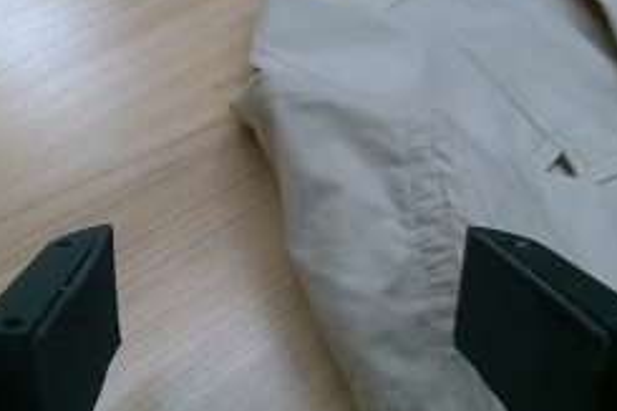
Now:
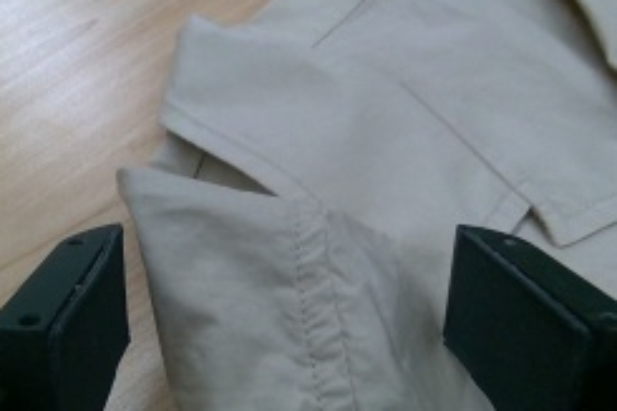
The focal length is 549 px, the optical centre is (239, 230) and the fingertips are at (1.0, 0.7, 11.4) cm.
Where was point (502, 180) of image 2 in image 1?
[539, 130]
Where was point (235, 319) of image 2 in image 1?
[355, 189]
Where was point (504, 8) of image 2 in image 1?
[536, 4]
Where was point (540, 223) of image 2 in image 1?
[567, 166]
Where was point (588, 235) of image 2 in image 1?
[606, 179]
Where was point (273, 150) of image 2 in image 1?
[358, 86]
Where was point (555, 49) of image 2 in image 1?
[578, 39]
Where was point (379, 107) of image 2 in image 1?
[443, 63]
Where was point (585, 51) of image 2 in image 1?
[601, 44]
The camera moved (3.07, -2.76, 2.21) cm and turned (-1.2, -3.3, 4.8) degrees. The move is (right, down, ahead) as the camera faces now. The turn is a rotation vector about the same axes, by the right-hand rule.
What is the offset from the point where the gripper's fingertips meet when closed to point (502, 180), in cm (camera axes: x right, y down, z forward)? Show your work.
In image 1: (539, 130)
Lens distortion: small
Without the rotation = (539, 130) rotated by (1.2, 3.3, -4.8) degrees = (572, 87)
Shift in y = 87 − 180 = -93 px
Pixels from centre = 87 − 230 = -143 px
Depth = (focal length × move down − pixels from centre × move ahead) ÷ shift = (549 × (-2.76) − (-143) × 2.21) ÷ (-93) = (-1515.24 − (-316.03)) ÷ (-93) = -1199.21 ÷ (-93) = 12.9 cm
Right of the camera = (x − centre x) × depth ÷ focal length = (502 − 239) × 12.9 ÷ 549 = 6.2 cm
Down from the camera = (y − centre y) × depth ÷ focal length = (180 − 230) × 12.9 ÷ 549 = -1.2 cm
Offset = (right, down, depth) − fingertips = (6.2, -1.2, 12.9) − (1.0, 0.7, 11.4) = (5.2, -1.9, 1.5) cm
Would closing now pinch that exact spot? no
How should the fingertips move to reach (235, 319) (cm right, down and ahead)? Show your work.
In image 1: (355, 189)
Lens distortion: small
Without the rotation = (355, 189) rotated by (1.2, 3.3, -4.8) degrees = (384, 166)
Shift in y = 166 − 319 = -153 px
Pixels from centre = 166 − 230 = -64 px
Depth = (focal length × move down − pixels from centre × move ahead) ÷ shift = (549 × (-2.76) − (-64) × 2.21) ÷ (-153) = (-1515.24 − (-141.44)) ÷ (-153) = -1373.8 ÷ (-153) = 9.0 cm
Right of the camera = (x − centre x) × depth ÷ focal length = (235 − 239) × 9.0 ÷ 549 = -0.1 cm
Down from the camera = (y − centre y) × depth ÷ focal length = (319 − 230) × 9.0 ÷ 549 = 1.5 cm
Offset = (right, down, depth) − fingertips = (-0.1, 1.5, 9.0) − (1.0, 0.7, 11.4) = (-1.1, 0.8, -2.4) cm
Would closing now pinch that exact spot? yes
